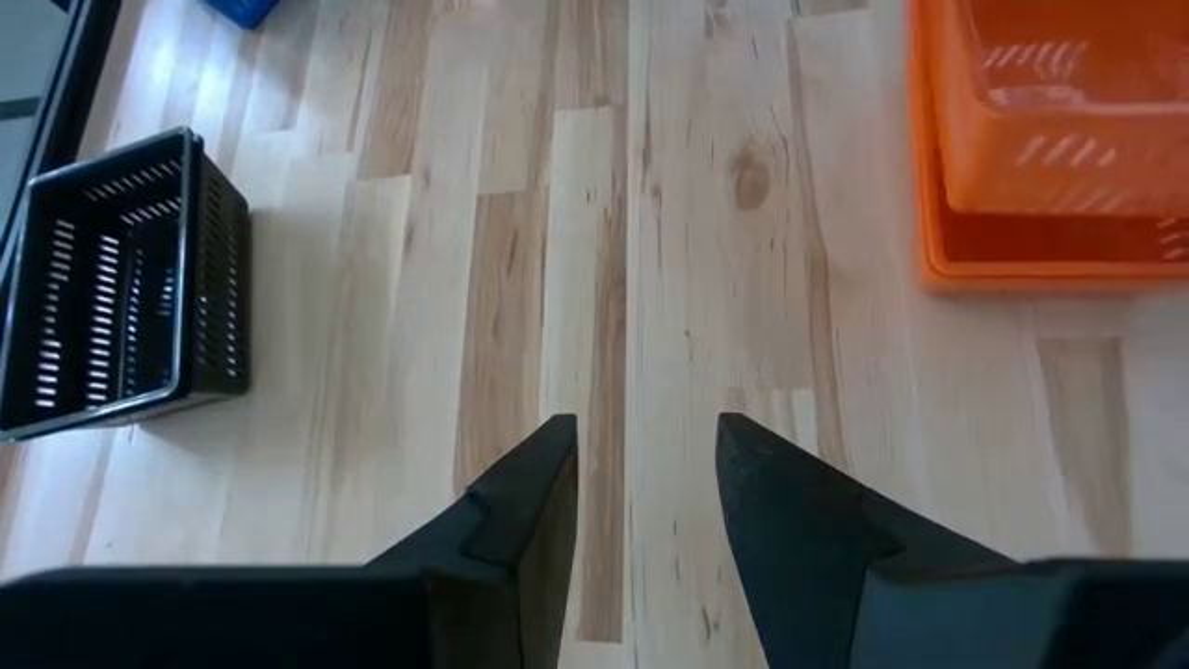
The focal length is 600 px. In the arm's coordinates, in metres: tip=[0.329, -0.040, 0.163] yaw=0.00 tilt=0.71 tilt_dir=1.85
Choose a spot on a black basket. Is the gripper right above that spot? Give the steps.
Black basket: at (125, 333)
Where the gripper would land: (711, 503)
Gap right in the image: about -0.338 m
Gap up in the image: about 0.102 m
Image right, in the arm's axes = (cos(yaw), sin(yaw)) = (cos(0.00), sin(0.00)) = (1.000, 0.000)
Image up, in the arm's axes = (-sin(yaw), cos(yaw)) = (0.000, 1.000)
Move = gap right * image right + gap up * image up = -0.338 * (1.000, 0.000) + 0.102 * (0.000, 1.000) = (-0.338, 0.102) m
Goal = tip + move = (0.329, -0.040) + (-0.338, 0.102) = (-0.009, 0.062) m
Distance to move = sqrt((-0.338)^2 + 0.102^2) = 0.353 m
Lined up (within 0.02 m)? 0.353 >= 0.02, so no
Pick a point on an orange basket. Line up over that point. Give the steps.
Orange basket: at (1059, 71)
Where the gripper would land: (711, 503)
Gap right in the image: about 0.175 m
Gap up in the image: about 0.192 m
Image right, in the arm's axes = (cos(yaw), sin(yaw)) = (cos(0.00), sin(0.00)) = (1.000, 0.000)
Image up, in the arm's axes = (-sin(yaw), cos(yaw)) = (0.000, 1.000)
Move = gap right * image right + gap up * image up = 0.175 * (1.000, 0.000) + 0.192 * (0.000, 1.000) = (0.175, 0.192) m
Goal = tip + move = (0.329, -0.040) + (0.175, 0.192) = (0.504, 0.152) m
Distance to move = sqrt(0.175^2 + 0.192^2) = 0.260 m
Lined up already (within 0.02 m)? 0.260 >= 0.02, so no
